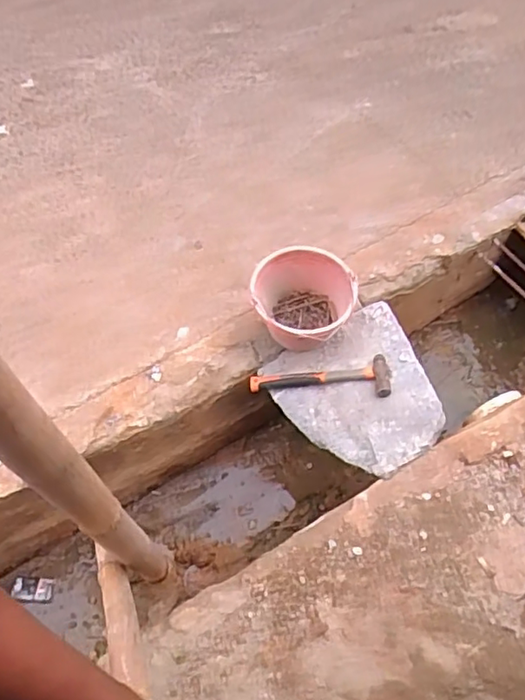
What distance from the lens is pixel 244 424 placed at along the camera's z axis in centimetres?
164.6

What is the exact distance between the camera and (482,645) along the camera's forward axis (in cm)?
111.4

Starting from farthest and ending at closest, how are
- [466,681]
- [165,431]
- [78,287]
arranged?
[78,287] > [165,431] > [466,681]

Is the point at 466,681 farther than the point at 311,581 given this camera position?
No

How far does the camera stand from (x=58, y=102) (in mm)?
2243

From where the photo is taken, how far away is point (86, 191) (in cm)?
195.5

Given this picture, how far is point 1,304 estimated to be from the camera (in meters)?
1.662

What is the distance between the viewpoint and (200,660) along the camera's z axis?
1.138 metres

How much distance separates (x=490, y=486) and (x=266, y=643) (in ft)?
1.960

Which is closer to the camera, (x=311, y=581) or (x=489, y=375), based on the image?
(x=311, y=581)

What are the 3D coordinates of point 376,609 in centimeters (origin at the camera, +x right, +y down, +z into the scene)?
(22.5, 51.3, 117.0)

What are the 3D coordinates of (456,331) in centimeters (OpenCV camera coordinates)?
(61.4, -5.9, 188.6)

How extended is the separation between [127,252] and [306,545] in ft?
3.173

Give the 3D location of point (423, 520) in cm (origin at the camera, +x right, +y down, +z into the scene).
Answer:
(34.7, 36.8, 127.8)

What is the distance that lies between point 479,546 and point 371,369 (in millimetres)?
455

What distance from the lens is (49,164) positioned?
196.2 cm

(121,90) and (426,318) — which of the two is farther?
(121,90)

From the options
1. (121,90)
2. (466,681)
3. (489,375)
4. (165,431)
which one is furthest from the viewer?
(121,90)

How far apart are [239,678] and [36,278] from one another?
1.192 m

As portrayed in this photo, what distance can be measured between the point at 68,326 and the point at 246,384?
513 mm

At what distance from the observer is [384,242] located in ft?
5.608

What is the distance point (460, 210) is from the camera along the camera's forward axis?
5.802 ft

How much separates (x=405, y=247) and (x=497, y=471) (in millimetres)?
668
